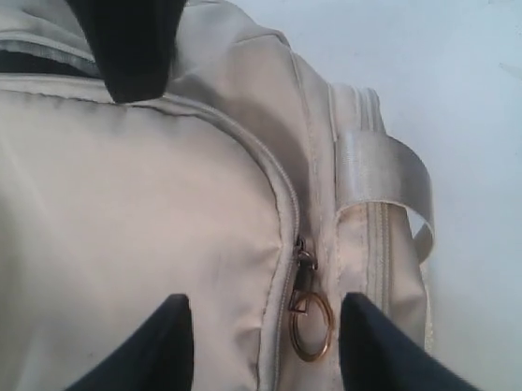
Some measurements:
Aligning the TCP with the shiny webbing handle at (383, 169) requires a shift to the right.
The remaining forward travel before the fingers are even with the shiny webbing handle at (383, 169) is 95 mm.
